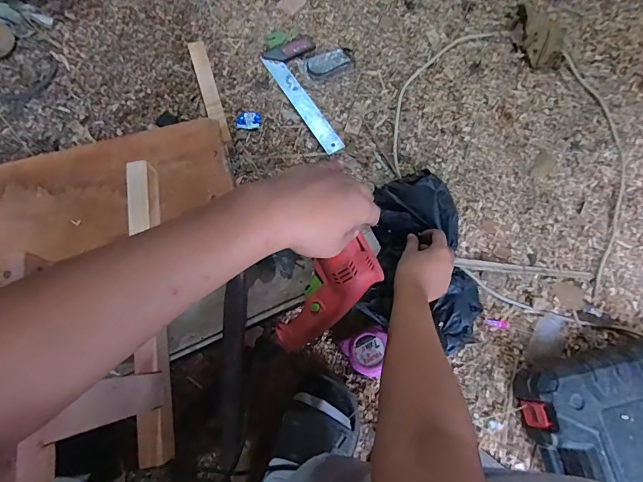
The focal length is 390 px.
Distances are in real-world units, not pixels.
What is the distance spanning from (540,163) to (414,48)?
389 millimetres

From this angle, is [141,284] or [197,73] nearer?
[141,284]

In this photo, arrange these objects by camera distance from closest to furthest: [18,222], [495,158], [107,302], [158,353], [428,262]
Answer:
[107,302] → [158,353] → [428,262] → [18,222] → [495,158]

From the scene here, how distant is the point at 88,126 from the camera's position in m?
0.819

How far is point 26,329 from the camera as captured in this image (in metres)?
0.222

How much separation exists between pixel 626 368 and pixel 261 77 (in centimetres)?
86.8

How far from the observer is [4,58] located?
842 millimetres

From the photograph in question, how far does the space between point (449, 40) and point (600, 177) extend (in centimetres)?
43.7

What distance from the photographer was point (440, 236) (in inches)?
24.99

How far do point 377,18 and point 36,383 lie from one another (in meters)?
0.989

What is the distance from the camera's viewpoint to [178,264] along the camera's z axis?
26.4 cm

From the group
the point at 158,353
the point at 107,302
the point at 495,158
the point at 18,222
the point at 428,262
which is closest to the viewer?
the point at 107,302

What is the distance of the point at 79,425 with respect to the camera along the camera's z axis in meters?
0.314

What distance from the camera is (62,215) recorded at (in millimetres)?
669

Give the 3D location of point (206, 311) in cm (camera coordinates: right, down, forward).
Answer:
(-16.0, 9.8, 53.8)

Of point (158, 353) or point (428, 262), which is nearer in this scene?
point (158, 353)

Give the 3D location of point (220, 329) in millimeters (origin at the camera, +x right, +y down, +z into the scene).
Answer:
(-139, 122, 532)

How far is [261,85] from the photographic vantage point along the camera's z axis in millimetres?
855

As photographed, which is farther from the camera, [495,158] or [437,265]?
[495,158]

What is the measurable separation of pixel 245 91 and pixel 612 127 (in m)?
0.771

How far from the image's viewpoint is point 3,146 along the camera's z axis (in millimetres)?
797

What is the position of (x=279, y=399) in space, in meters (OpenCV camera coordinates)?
(-0.071, 0.270, 0.658)

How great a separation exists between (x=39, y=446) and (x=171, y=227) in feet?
0.579
